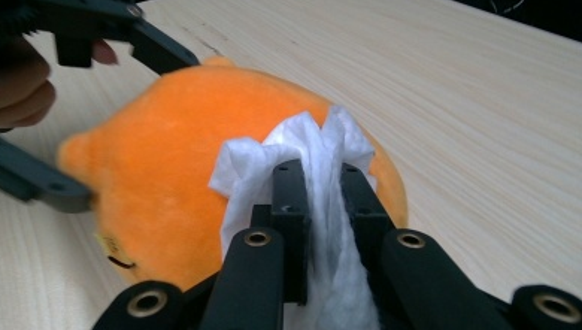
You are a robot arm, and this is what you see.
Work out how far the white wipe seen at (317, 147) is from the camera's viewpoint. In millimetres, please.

104

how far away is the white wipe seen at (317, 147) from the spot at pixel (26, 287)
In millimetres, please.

186

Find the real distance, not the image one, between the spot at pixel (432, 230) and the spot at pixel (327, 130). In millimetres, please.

127

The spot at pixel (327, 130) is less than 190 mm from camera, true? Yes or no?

yes

